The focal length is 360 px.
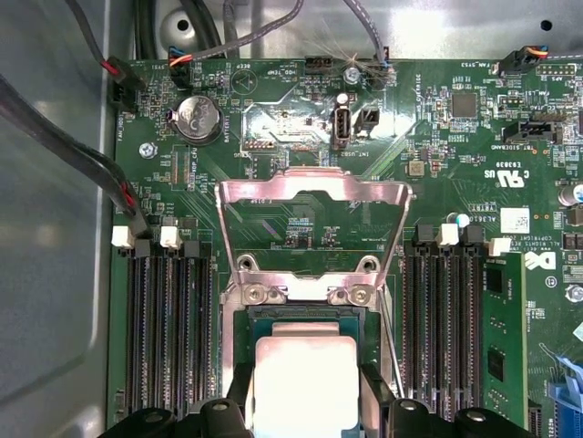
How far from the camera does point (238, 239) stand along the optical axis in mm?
165

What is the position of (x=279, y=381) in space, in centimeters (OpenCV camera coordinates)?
(-0.5, 6.3, 14.3)

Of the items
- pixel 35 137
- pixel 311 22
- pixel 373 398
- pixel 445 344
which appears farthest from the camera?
pixel 311 22

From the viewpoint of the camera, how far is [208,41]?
181 mm

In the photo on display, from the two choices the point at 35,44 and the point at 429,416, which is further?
the point at 35,44

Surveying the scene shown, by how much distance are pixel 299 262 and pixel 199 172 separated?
0.203ft

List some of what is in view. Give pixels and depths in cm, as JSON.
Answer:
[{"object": "cpu cover", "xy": [315, 187], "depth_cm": 11.1}]

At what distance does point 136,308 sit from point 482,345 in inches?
6.06

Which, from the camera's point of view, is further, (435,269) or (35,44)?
(435,269)

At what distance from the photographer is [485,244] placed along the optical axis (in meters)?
0.15

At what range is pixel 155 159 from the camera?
0.550ft

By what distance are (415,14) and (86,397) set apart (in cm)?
23.8

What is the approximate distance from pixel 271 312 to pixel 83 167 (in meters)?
0.09

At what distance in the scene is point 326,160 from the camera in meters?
0.17

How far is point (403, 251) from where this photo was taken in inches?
6.35

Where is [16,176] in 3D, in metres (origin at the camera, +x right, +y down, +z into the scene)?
(-0.086, -0.015, 0.112)

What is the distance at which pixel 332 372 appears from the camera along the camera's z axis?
14.4cm

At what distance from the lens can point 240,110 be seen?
0.17 meters
